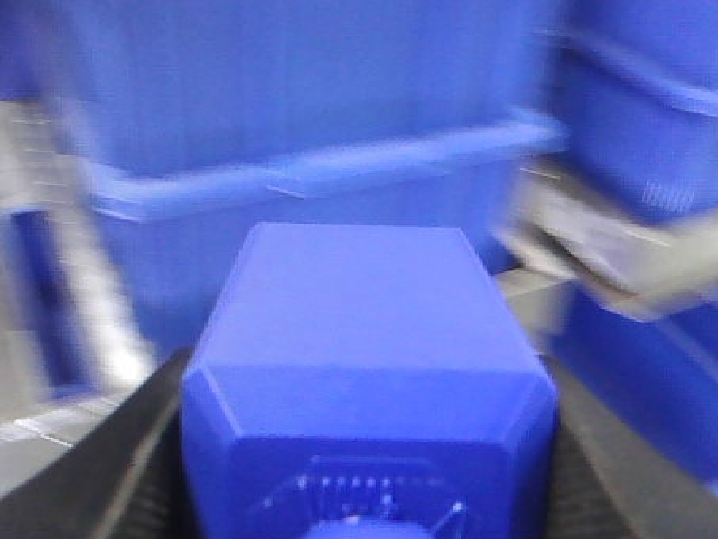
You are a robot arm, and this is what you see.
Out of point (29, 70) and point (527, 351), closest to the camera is point (527, 351).
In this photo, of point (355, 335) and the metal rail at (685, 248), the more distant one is the metal rail at (685, 248).
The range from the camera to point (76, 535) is 7.4 centimeters.
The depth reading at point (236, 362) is 9.7 centimeters.
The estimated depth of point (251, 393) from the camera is 9.3 centimeters.
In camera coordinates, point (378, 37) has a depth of 54.9 centimeters.
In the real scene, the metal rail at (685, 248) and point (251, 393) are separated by 77.1 centimeters, point to point.
